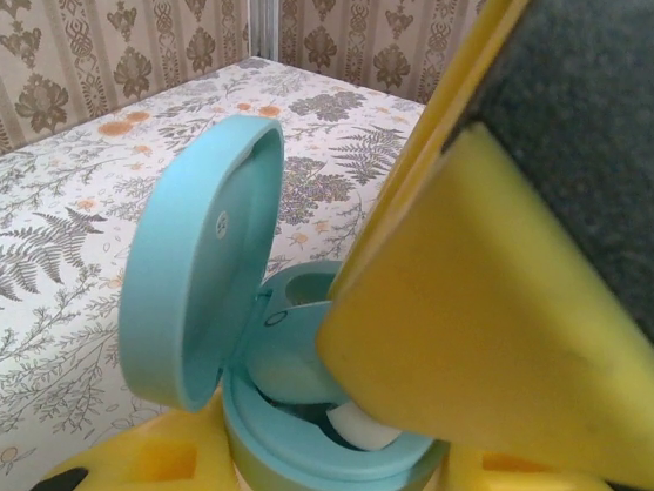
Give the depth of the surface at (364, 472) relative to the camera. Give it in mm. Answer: 61
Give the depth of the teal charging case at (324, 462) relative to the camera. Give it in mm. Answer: 61
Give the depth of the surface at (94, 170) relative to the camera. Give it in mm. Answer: 497
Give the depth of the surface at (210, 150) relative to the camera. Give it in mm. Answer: 62
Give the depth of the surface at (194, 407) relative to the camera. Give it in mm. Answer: 62
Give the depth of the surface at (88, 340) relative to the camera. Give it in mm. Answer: 329
